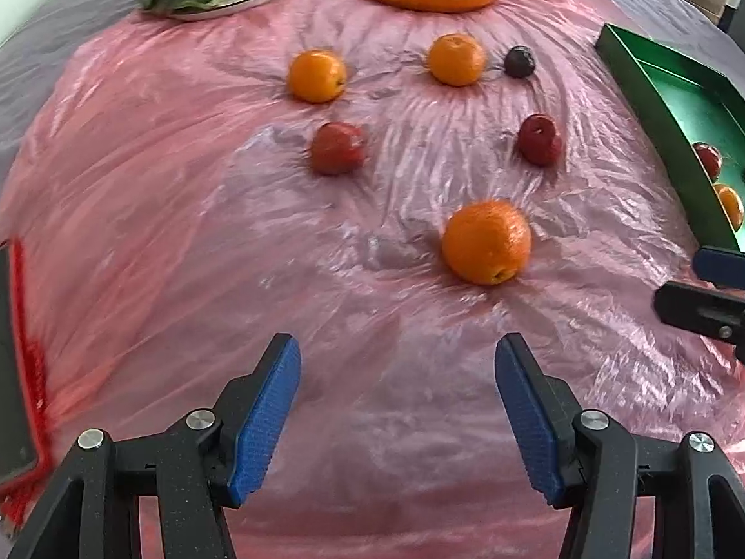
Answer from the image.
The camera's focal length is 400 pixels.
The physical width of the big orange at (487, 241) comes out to 2 in.
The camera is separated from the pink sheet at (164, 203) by 8 in.
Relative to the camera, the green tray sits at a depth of 13 in.
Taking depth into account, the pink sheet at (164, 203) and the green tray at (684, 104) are 19 in apart.
